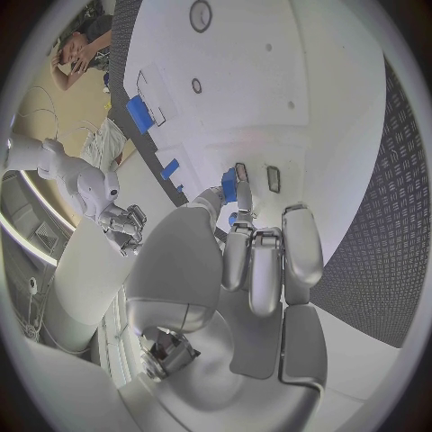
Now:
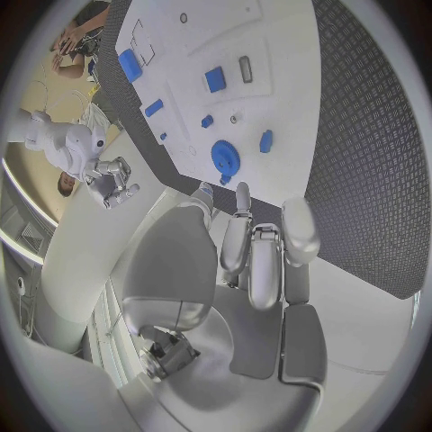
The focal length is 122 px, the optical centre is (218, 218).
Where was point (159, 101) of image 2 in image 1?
[175, 161]
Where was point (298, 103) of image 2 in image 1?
[324, 222]
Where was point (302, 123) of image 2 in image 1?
[324, 236]
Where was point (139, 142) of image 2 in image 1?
[156, 174]
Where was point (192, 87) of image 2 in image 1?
[210, 164]
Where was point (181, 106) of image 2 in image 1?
[198, 172]
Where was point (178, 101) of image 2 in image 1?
[195, 167]
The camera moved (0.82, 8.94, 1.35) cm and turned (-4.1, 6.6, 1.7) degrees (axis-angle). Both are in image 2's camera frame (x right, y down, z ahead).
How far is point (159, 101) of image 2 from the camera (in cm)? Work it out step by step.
Match in image 1: (175, 161)
Lens distortion: too large to triangulate
Depth ≈ 18.3 cm
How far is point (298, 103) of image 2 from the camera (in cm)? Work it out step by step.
Match in image 1: (324, 222)
Lens distortion: too large to triangulate
Depth ≈ 9.1 cm
